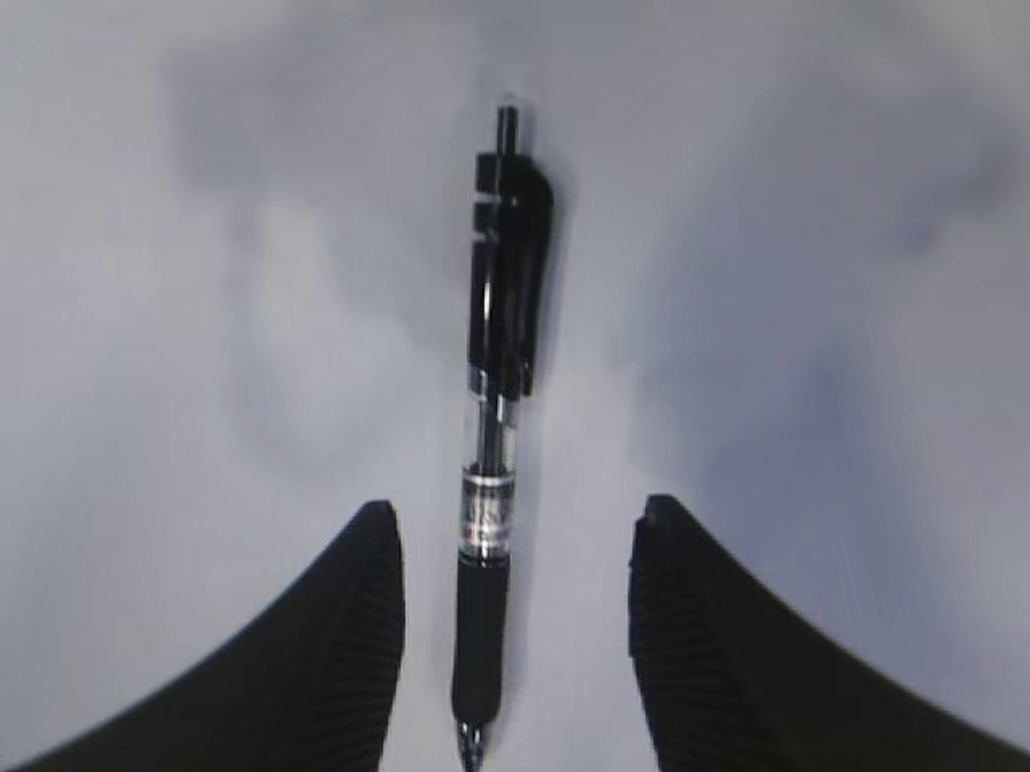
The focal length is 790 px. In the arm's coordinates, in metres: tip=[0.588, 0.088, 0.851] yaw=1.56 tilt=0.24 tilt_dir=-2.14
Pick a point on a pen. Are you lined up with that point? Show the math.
Pen: at (496, 484)
Going straight down, the gripper lands at: (558, 395)
Offset right in the image ≈ -0.011 m
Offset up in the image ≈ -0.017 m
Image right, in the arm's axes = (cos(yaw), sin(yaw)) = (cos(1.56), sin(1.56)) = (0.011, 1.000)
Image up, in the arm's axes = (-sin(yaw), cos(yaw)) = (-1.000, 0.011)
Move = offset right × image right + offset up × image up = -0.011 × (0.011, 1.000) + (-0.017) × (-1.000, 0.011) = (0.017, -0.011) m
New position = tip + move = (0.588, 0.088) + (0.017, -0.011) = (0.605, 0.077) m
Length of the move = √(0.017² + (-0.011)²) = 0.02025 m
Lined up (within 0.02 m)? 0.02025 ≥ 0.02, so no
